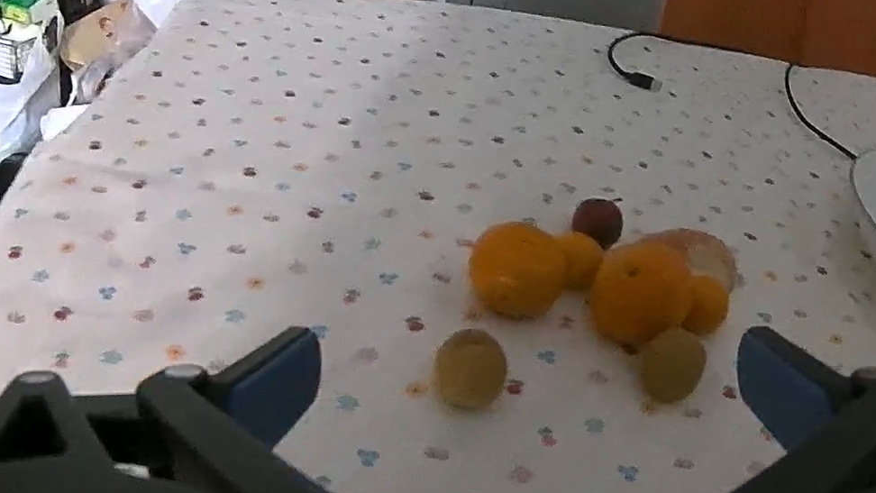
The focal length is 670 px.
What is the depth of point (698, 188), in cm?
39.9
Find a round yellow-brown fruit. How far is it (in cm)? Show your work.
Location: (517, 262)
Edge pixels: (469, 269), (566, 269)
Size in pixels = 566 − 469 = 97 px
Actual size ≈ 3.9 cm
Depth = focal length × actual size ÷ size in pixels = 670 × 3.9 ÷ 97 = 26.9 cm
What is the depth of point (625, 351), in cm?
27.1
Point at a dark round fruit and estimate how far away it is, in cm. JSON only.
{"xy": [597, 217], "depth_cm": 32.3}
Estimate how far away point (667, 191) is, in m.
0.388
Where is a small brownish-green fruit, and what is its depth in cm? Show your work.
Location: (472, 371)
Edge pixels: (470, 329), (470, 408)
Size in pixels = 408 − 329 = 79 px
Actual size ≈ 2.8 cm
Depth = focal length × actual size ÷ size in pixels = 670 × 2.8 ÷ 79 = 23.7 cm
